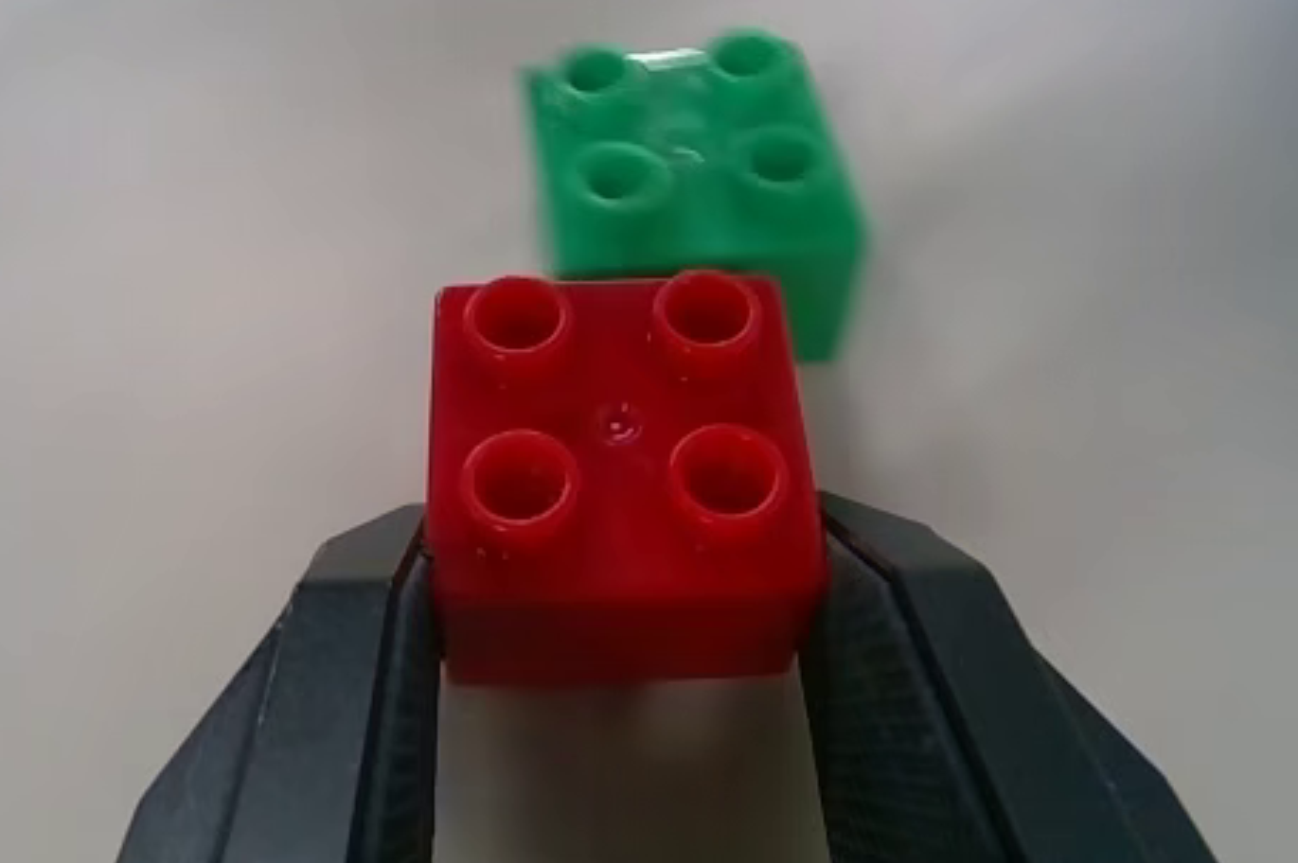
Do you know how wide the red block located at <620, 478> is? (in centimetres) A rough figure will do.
3 cm, roughly.
